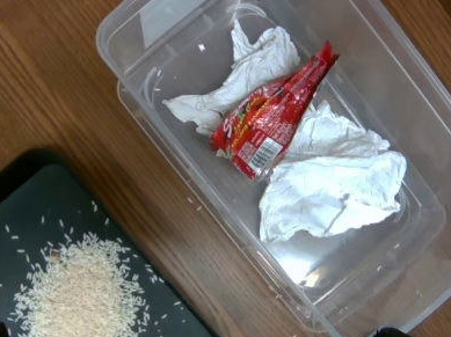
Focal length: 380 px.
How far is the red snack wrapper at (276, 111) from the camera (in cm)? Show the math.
True size ≈ 12.5 cm
Opposite edges: (232, 160), (332, 50)
Size in the image = sqrt((332 - 232)^2 + (160 - 50)^2) = 149 px
Distance from the camera = focal length * true size / size in the image = 380 * 12.5 / 149 = 31.9 cm
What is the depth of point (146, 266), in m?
0.362
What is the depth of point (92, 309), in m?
0.357
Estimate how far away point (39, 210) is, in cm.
35.1
